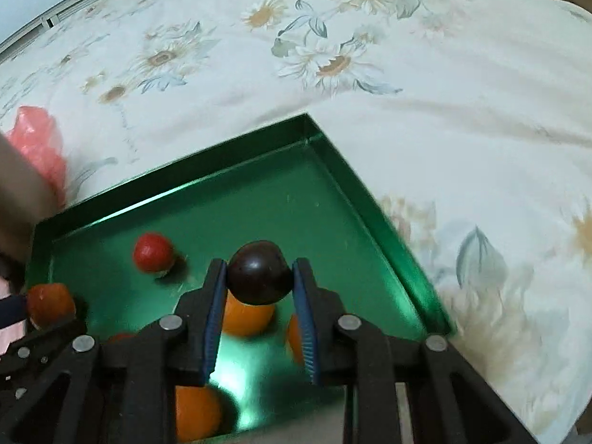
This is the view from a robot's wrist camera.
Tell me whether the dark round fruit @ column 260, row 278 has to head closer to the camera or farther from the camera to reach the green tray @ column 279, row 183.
Farther.
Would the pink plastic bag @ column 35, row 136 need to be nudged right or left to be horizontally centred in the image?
Right.
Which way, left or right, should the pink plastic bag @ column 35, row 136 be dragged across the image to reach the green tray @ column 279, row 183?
Right.
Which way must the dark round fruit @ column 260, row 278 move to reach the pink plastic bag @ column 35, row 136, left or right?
Left.
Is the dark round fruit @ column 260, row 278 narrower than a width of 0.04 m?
Yes.
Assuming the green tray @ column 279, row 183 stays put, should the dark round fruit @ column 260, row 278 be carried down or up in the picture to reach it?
Up.
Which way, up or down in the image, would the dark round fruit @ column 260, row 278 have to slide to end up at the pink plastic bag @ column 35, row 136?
Up.
